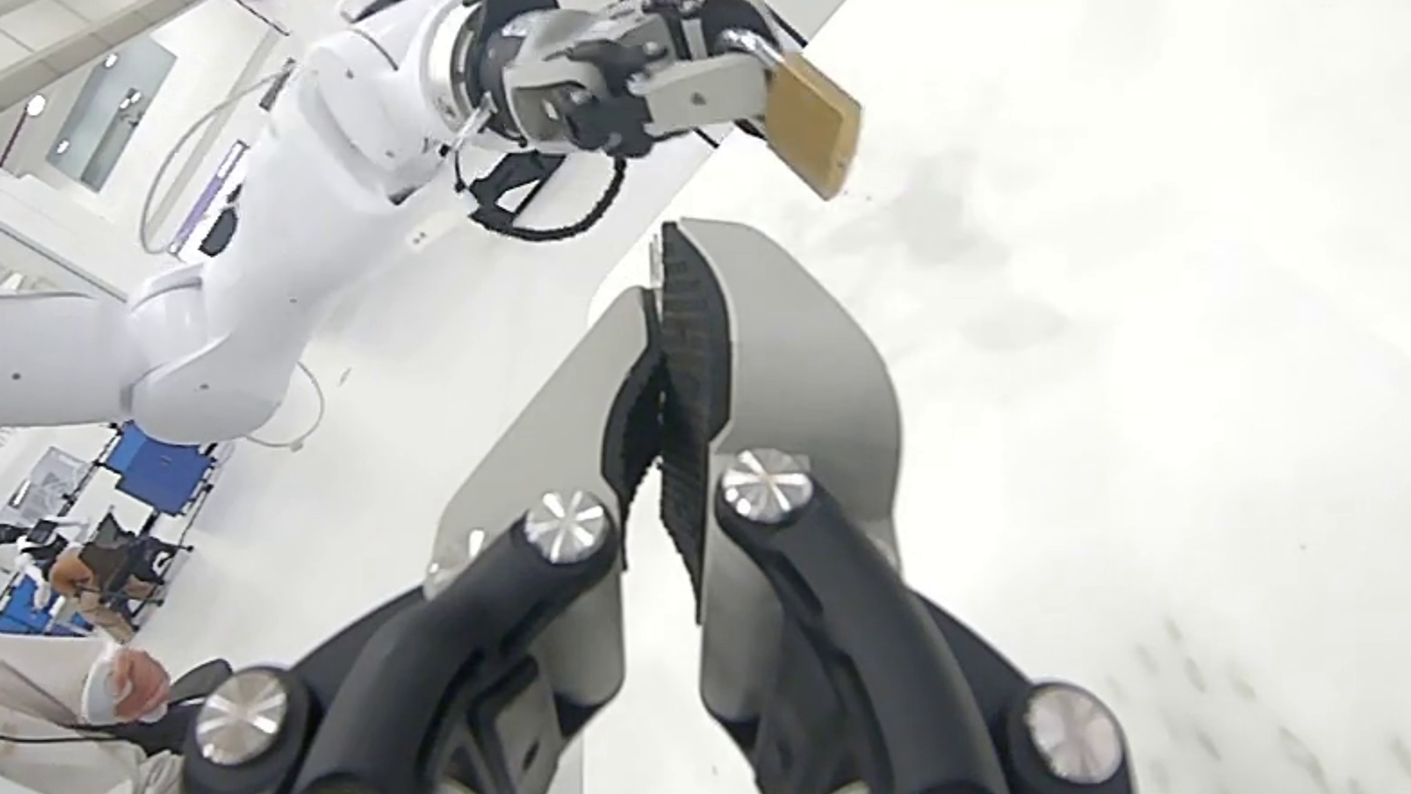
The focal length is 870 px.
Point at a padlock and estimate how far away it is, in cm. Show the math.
Location: (819, 121)
Endpoints: (767, 89), (853, 161)
Apparent size = √((853 − 767)² + (161 − 89)²) = 112 px
Actual size ≈ 3.9 cm
Depth = focal length × actual size ÷ apparent size = 870 × 3.9 ÷ 112 = 30.3 cm
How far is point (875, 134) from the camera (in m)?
0.49
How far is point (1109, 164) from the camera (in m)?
0.32
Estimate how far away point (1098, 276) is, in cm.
29.5
